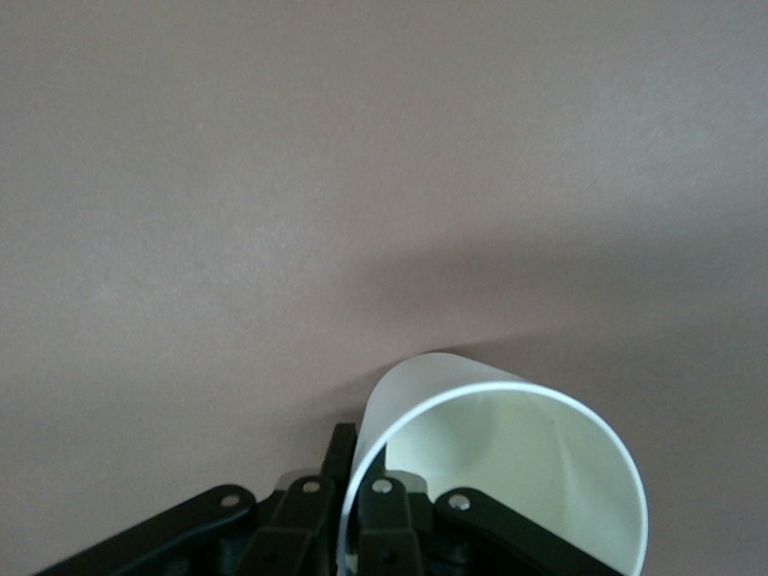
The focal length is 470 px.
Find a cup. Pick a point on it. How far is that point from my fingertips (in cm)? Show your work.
Where the fingertips would meet: pixel (358, 469), depth ≈ 16.4 cm
Cup: pixel (457, 420), depth ≈ 19.6 cm
Forward = object depth − fingertip depth = 19.6 − 16.4 = 3.2 cm
Right of the fingertips ≈ 4.0 cm
Down from the fingertips ≈ -0.9 cm
Straight-line distance = √(forward² + right² + down²) = √(3.2² + 4.0² + (-0.9)²) = 5.2 cm
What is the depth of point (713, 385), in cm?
19.0
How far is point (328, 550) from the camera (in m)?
0.109
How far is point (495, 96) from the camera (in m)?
0.187
